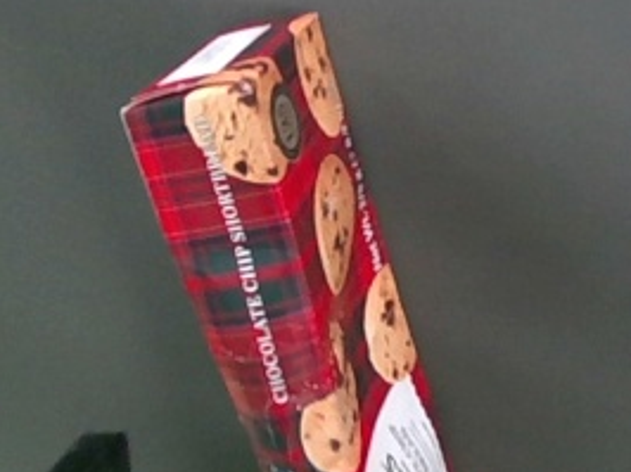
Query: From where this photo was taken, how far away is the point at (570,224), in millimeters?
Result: The distance between the lens and the point at (570,224) is 353 mm.
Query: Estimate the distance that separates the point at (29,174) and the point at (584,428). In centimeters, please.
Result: The point at (29,174) and the point at (584,428) are 25.0 cm apart.
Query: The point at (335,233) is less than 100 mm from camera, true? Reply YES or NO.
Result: NO
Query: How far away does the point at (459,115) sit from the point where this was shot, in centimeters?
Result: The point at (459,115) is at a depth of 34.2 cm.
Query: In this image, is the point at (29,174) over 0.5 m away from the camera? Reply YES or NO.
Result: NO
